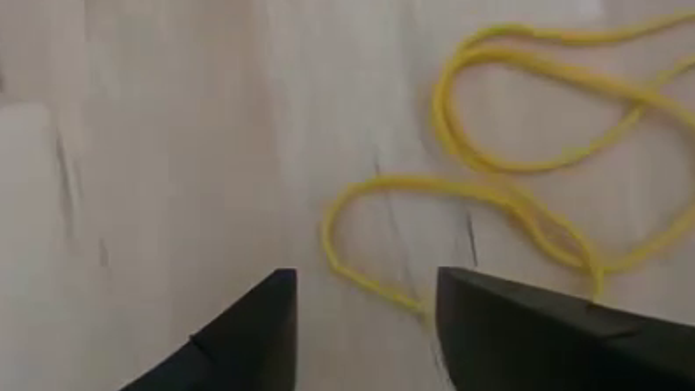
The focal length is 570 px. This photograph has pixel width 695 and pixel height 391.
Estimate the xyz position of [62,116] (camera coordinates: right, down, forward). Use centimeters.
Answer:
(-7.1, -2.0, 13.6)

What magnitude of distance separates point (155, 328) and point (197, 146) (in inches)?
1.78

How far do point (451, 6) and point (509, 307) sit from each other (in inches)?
3.64

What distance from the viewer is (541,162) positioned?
145mm

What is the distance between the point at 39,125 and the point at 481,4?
0.115 m

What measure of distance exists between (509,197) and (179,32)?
9.2 centimetres

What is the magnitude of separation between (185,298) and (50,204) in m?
0.040

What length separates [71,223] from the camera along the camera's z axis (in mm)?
134

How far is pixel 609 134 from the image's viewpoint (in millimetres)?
147

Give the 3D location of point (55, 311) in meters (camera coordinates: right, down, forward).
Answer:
(-0.070, 0.028, 0.132)

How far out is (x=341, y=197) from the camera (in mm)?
140

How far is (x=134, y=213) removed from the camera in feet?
0.445

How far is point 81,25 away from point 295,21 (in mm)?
54

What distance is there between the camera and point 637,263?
5.70 inches

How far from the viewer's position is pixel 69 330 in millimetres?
132

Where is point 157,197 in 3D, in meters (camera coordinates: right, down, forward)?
(-0.047, 0.000, 0.136)

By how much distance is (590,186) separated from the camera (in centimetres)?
14.6

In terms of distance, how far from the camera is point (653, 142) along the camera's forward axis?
5.83 inches
